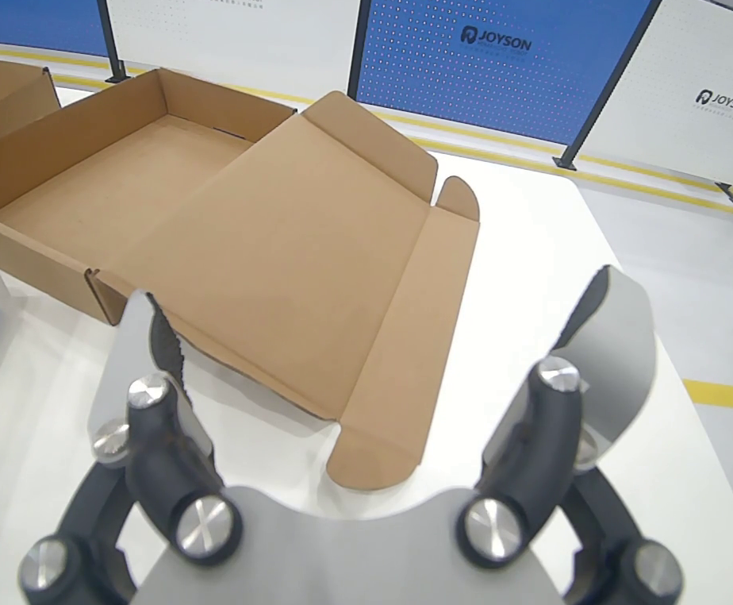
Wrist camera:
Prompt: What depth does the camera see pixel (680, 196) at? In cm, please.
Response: 244.6 cm

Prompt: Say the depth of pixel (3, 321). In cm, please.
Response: 28.5 cm

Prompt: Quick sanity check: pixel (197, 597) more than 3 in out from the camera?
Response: no

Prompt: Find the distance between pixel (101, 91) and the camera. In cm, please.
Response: 40.9 cm

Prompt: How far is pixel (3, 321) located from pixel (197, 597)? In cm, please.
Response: 35.5 cm

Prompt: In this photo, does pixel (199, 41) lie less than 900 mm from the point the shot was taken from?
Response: no

